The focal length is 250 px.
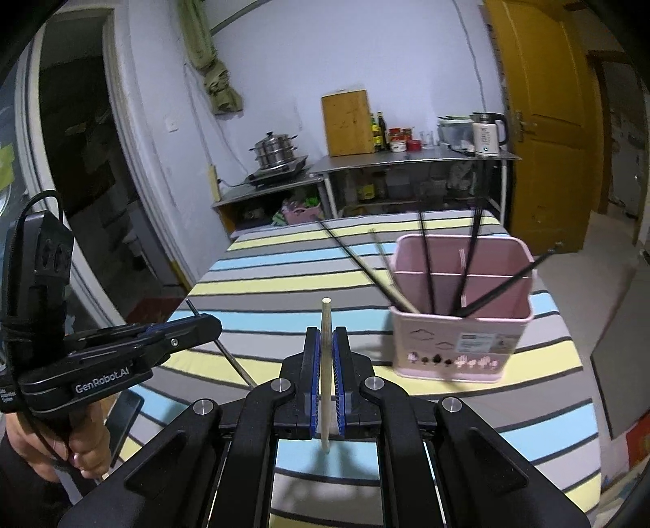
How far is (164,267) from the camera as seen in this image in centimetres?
181.4

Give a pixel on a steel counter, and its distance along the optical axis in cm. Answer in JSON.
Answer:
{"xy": [406, 161], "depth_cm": 110.1}

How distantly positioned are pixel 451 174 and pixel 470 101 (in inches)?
22.44

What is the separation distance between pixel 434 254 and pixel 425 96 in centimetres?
154.8

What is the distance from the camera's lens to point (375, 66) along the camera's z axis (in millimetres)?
1162

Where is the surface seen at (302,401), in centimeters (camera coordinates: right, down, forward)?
(-0.7, 4.1, 7.3)

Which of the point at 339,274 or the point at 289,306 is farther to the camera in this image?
the point at 339,274

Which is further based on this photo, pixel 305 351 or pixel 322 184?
pixel 322 184

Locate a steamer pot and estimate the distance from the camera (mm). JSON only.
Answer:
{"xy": [274, 152], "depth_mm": 1344}

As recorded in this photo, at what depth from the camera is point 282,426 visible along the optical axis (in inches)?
2.52

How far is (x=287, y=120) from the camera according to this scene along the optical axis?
4.917ft

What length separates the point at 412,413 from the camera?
0.208 feet

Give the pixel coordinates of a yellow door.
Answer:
[544, 122]

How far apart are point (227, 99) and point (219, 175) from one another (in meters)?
0.58

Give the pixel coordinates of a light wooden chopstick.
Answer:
[326, 366]

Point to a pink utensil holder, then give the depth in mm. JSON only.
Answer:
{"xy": [433, 347], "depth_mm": 231}

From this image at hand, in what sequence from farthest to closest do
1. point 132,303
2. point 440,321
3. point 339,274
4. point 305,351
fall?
point 132,303
point 339,274
point 440,321
point 305,351

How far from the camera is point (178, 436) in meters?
0.05

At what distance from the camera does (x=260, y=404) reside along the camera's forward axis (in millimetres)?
68

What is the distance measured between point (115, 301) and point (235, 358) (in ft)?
9.79

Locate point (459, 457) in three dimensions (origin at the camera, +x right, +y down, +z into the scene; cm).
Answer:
(3.6, 4.8, 4.5)

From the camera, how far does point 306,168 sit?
4.912 ft
